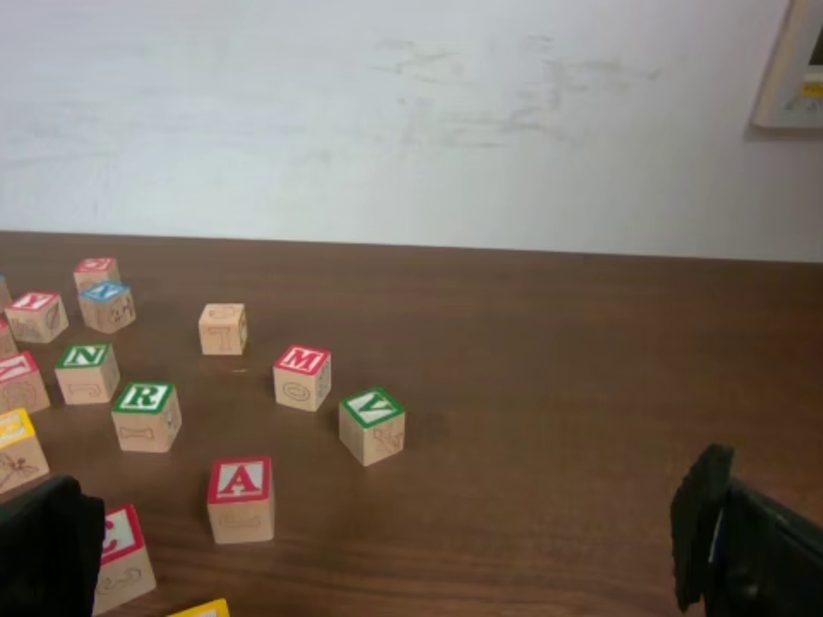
(1) Where should a text box go to avoid covering the block located at (x=239, y=491), left or right? Return JSON.
Solution: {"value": "right"}
(2) Trimming the image upward from its lower edge, which of the cube located at (x=304, y=367) or the block located at (x=239, y=491) is the first to be trimmed off? Return JSON.
Solution: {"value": "the block"}
